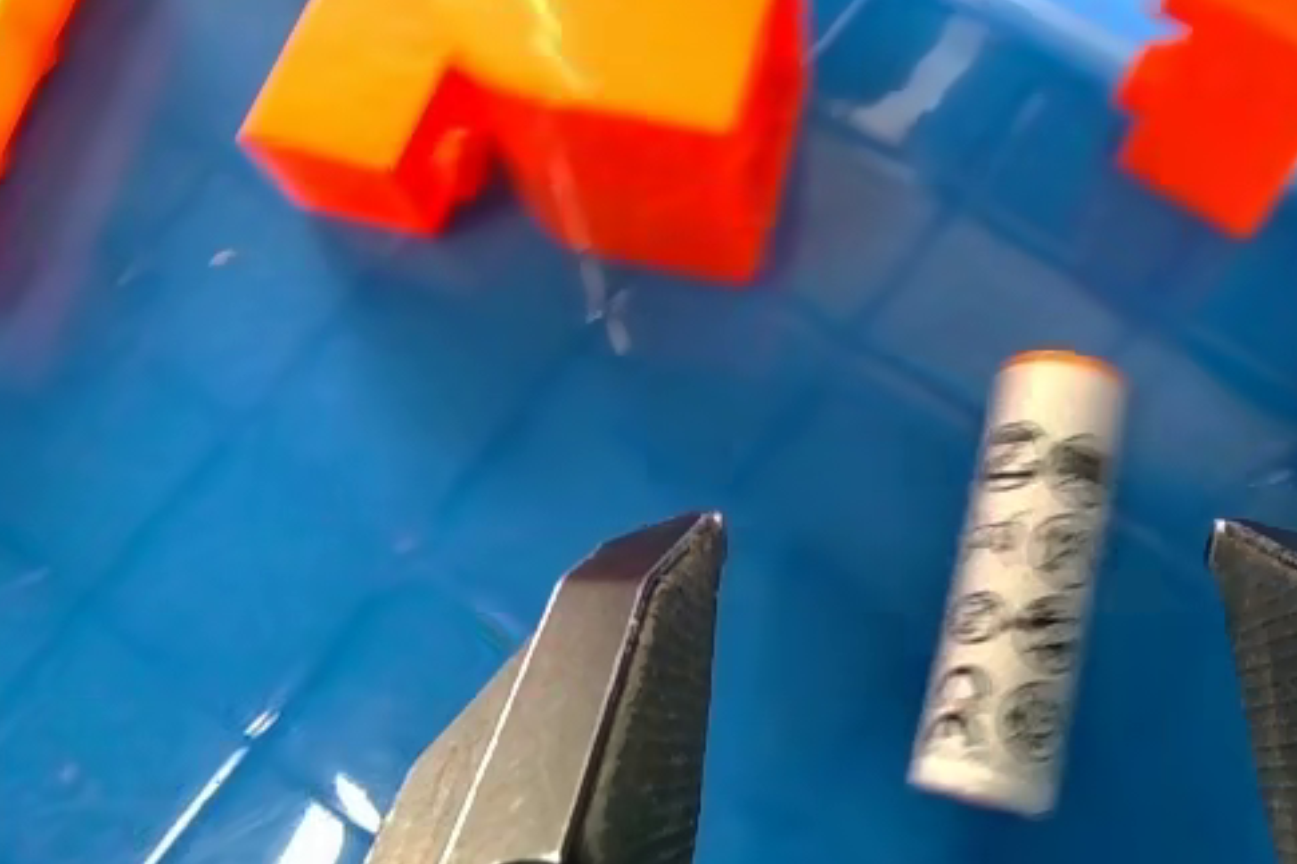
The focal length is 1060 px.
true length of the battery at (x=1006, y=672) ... 55 mm
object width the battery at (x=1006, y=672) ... 16 mm
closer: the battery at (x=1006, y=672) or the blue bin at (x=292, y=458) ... the battery
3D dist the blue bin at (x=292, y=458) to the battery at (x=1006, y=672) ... 98 mm
